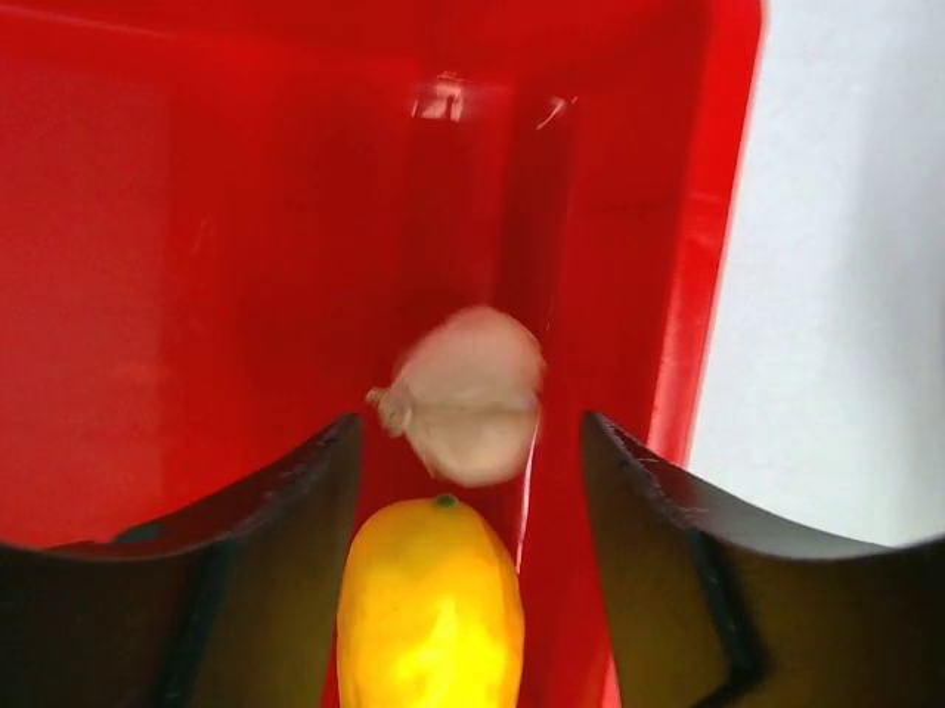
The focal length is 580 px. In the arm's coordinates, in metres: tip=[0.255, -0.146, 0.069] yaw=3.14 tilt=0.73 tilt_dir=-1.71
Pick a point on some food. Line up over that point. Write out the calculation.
Food: pixel (461, 397)
Going straight down, the gripper lands at: (462, 401)
Error right in the picture ≈ 0.000 m
Error up in the picture ≈ 0.001 m
Picture right, in the arm's axes = (cos(yaw), sin(yaw)) = (cos(3.14), sin(3.14)) = (-1.000, 0.002)
Picture up, in the arm's axes = (-sin(yaw), cos(yaw)) = (-0.002, -1.000)
Move = error right · picture right + error up · picture up = 0.000 · (-1.000, 0.002) + 0.001 · (-0.002, -1.000) = (0.000, -0.001) m
Goal = tip + move = (0.255, -0.146) + (0.000, -0.001) = (0.255, -0.147) m
Length of the move = √(0.000² + (-0.001)²) = 0.001 m
Lined up before the move (within 0.02 m)? 0.001 < 0.02, so yes
